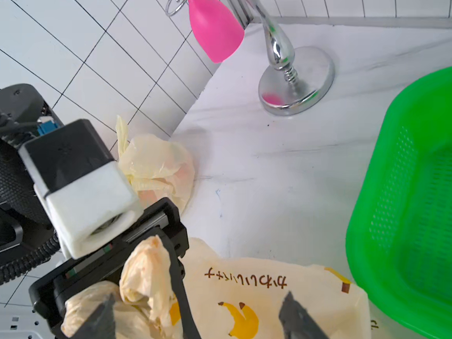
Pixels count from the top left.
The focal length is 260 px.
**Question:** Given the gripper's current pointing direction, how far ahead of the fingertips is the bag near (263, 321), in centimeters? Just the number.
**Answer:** 7.1

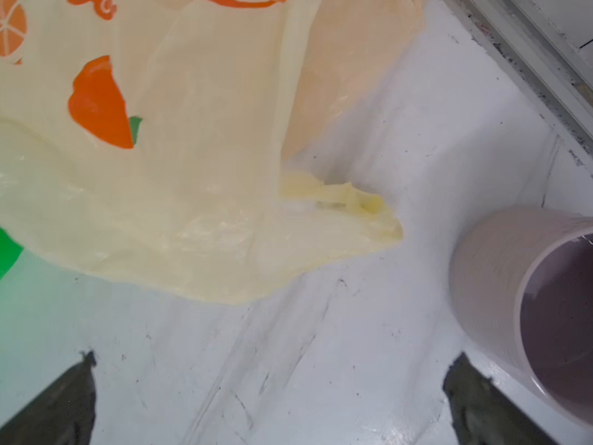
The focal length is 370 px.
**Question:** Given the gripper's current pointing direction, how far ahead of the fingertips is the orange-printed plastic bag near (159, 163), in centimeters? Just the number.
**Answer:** 9.3

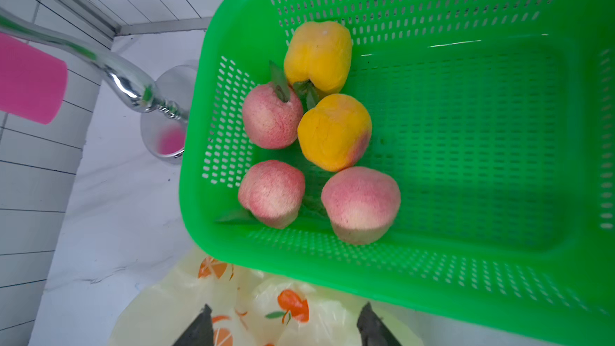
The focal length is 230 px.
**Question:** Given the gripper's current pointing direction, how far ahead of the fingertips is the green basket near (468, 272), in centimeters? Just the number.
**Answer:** 6.9

